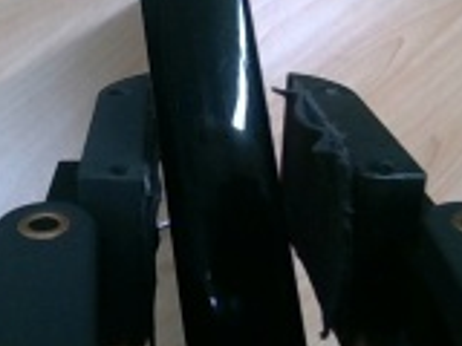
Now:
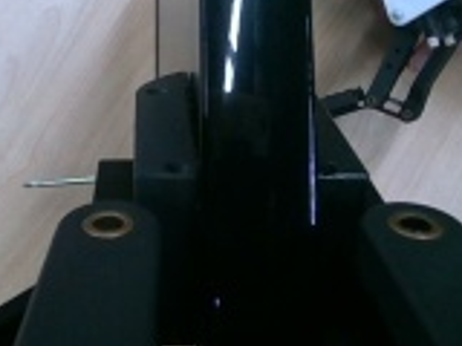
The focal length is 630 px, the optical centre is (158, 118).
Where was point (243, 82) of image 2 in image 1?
moved
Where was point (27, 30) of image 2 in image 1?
[453, 115]
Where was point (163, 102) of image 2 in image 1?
on the gripper
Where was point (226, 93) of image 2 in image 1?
moved
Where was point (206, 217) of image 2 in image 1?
on the gripper
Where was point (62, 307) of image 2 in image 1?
on the gripper
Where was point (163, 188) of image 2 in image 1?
on the gripper
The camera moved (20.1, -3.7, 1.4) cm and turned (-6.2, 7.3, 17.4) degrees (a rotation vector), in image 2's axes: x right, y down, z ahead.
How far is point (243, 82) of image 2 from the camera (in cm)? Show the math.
In image 1: it moved, so can't triangulate
Estimated depth ≈ 7.9 cm
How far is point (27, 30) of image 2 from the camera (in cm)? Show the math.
In image 1: (453, 115)
Lens distortion: small
Without the rotation = (453, 115) rotated by (6.2, -7.3, -17.4) degrees = (341, -24)
Shift in x = 341 - 27 = 314 px
Pixels from centre = 341 - 158 = 183 px
Depth = (focal length × move right - pixels from centre × move ahead) / shift = (630 × 20.1 - 183 × 1.4) / 314 = (12663 - 256.2) / 314 = 12406.8 / 314 = 39.5 cm
